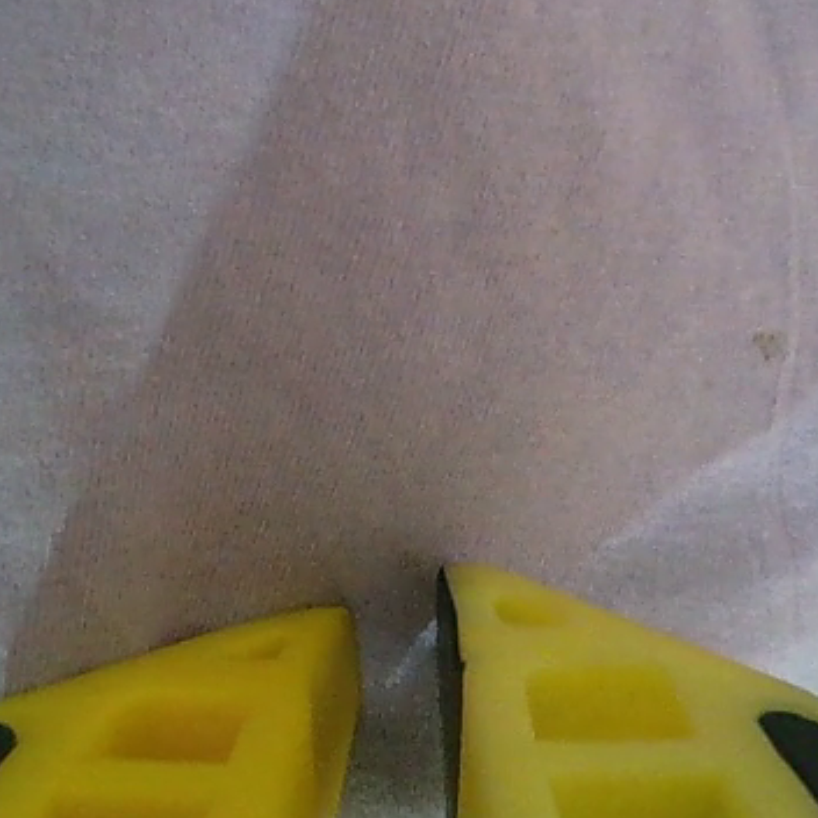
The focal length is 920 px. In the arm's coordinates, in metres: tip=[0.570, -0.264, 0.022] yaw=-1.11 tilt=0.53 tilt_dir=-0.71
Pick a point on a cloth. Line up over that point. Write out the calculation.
Cloth: at (547, 147)
Going straight down, the gripper lands at: (383, 614)
Error right in the image ≈ 0.019 m
Error up in the image ≈ 0.047 m
Image right, in the arm's axes = (cos(yaw), sin(yaw)) = (cos(-1.11), sin(-1.11)) = (0.445, -0.896)
Image up, in the arm's axes = (-sin(yaw), cos(yaw)) = (0.896, 0.445)
Move = error right · image right + error up · image up = 0.019 · (0.445, -0.896) + 0.047 · (0.896, 0.445) = (0.051, 0.004) m
Target = tip + move = (0.570, -0.264) + (0.051, 0.004) = (0.621, -0.260) m
Length of the move = √(0.051² + 0.004²) = 0.051 m
Lined up already (within 0.02 m)? 0.051 ≥ 0.02, so no
